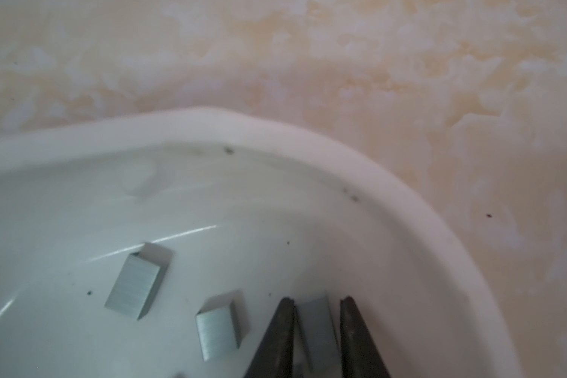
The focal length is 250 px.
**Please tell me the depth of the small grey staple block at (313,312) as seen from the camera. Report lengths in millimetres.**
~96 mm.

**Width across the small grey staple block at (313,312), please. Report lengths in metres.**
~0.012 m.

